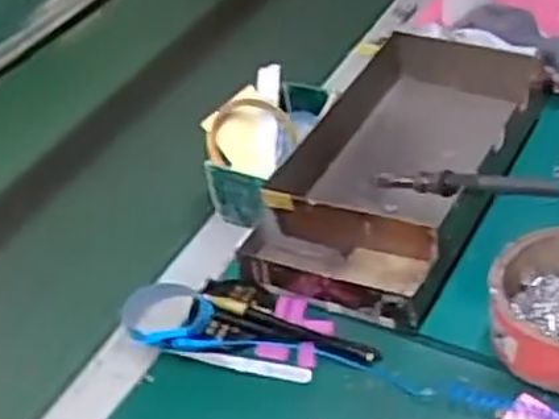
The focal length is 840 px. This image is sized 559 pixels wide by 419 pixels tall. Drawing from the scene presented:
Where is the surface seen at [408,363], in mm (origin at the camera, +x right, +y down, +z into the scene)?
(97, 116, 627)

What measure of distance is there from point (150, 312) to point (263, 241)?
0.363 feet

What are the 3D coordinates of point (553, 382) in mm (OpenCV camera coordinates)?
(195, 124, 582)

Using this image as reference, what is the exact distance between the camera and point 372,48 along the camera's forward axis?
0.995m

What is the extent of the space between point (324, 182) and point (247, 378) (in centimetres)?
22.3

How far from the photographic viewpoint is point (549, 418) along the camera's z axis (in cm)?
55.9

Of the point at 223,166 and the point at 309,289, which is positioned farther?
the point at 223,166

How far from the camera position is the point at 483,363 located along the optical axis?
24.31 inches

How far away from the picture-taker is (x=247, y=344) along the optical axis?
65.9cm

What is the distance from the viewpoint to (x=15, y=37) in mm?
1141

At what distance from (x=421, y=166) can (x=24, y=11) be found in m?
0.693

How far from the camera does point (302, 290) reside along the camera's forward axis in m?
0.683

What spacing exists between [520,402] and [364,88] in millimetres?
405

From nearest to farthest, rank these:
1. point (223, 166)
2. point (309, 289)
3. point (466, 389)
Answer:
1. point (466, 389)
2. point (309, 289)
3. point (223, 166)

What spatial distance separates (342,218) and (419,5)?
1.659ft

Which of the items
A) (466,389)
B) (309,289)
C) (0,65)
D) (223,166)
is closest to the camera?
(466,389)

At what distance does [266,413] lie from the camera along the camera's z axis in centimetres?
61.5

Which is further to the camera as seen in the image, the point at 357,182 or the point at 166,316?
the point at 357,182

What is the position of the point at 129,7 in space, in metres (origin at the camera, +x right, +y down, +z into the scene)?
(-0.214, -0.292, 1.226)

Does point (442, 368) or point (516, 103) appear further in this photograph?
point (516, 103)

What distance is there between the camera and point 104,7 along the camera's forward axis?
47.53 inches

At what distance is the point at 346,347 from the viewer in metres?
0.647

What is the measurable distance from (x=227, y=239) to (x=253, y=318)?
0.116 m
